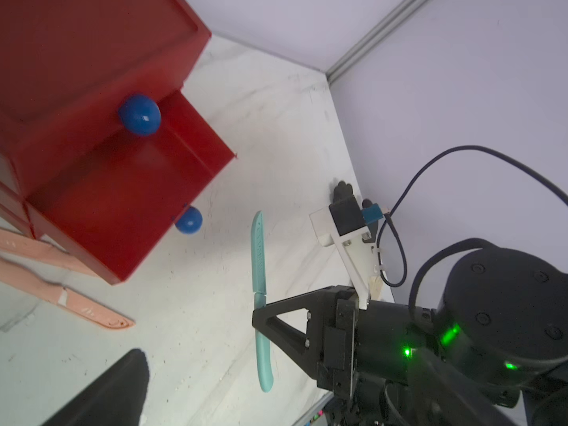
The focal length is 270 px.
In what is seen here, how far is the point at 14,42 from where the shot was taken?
150mm

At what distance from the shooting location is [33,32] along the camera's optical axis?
158 millimetres

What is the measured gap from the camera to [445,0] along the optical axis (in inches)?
24.65

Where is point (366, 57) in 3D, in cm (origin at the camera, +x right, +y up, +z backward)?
(23.9, 42.0, -77.1)

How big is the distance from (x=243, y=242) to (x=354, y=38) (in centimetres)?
63.5

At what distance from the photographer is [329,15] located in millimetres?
647

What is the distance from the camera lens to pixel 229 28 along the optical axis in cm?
59.0

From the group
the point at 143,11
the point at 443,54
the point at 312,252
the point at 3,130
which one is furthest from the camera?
the point at 443,54

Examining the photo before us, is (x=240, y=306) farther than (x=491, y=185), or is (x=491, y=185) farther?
(x=491, y=185)

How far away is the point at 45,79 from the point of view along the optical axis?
0.155m

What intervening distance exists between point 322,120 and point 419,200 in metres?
0.328

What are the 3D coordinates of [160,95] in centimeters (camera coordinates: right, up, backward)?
(-12.3, 11.0, -26.6)

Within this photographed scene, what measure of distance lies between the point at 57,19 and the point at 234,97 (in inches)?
15.73

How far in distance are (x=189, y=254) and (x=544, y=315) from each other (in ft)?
1.269

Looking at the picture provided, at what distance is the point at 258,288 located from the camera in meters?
0.272

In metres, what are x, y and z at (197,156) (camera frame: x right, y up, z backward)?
(-0.114, 0.069, -0.351)

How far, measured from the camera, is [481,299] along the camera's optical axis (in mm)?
154

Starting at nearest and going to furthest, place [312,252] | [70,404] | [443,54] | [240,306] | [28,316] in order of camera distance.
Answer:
[70,404] < [28,316] < [240,306] < [312,252] < [443,54]

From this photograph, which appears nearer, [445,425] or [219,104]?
[445,425]

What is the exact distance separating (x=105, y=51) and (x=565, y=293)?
1.029ft

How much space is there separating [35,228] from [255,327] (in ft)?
0.755

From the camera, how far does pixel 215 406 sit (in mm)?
371

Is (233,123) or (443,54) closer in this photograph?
(233,123)
